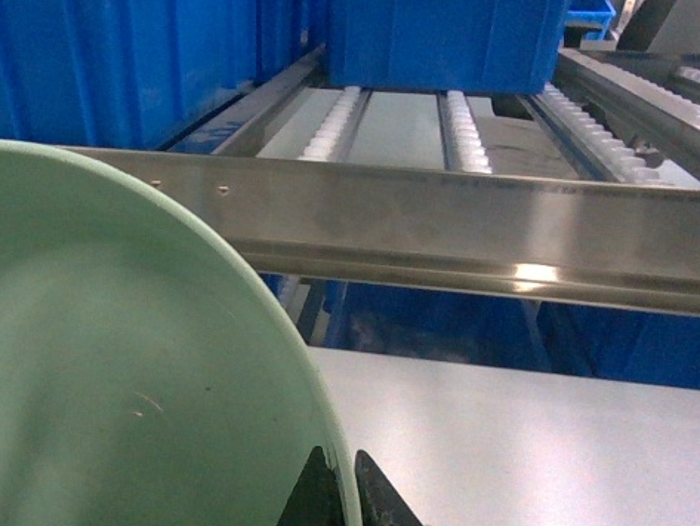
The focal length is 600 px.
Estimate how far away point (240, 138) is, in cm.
54.8
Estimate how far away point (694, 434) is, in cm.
49.1
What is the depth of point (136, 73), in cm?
47.9
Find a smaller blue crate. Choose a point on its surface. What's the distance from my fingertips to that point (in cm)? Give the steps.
Where the fingertips would meet: at (337, 467), depth: about 10.1 cm
Smaller blue crate: at (475, 34), depth: about 83.3 cm
Forward = object depth - fingertip depth = 83.3 - 10.1 = 73.2 cm
Right of the fingertips: about 26.1 cm
Down from the fingertips: about -44.5 cm
Distance = sqrt(forward^2 + right^2 + down^2) = sqrt(73.2^2 + 26.1^2 + (-44.5)^2) = 89.6 cm
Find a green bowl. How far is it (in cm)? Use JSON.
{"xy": [64, 408], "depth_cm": 13.7}
